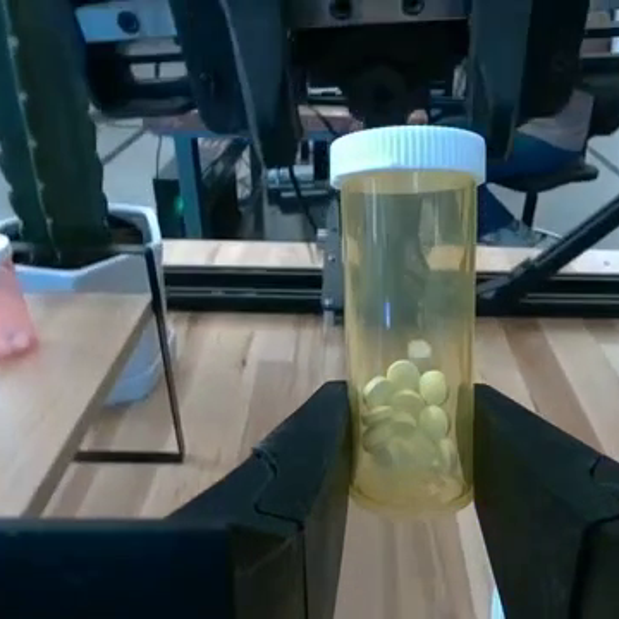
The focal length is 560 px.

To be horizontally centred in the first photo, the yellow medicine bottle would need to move left.
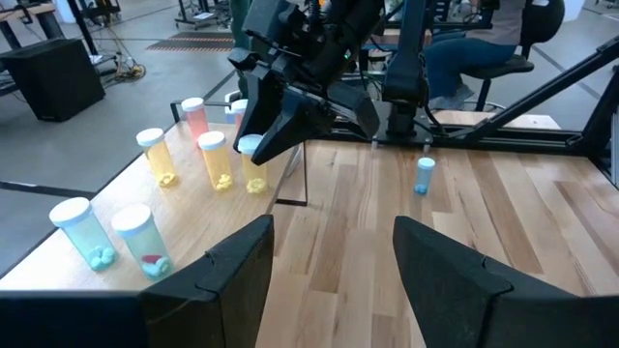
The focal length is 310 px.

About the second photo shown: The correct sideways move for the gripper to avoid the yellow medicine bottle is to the right.
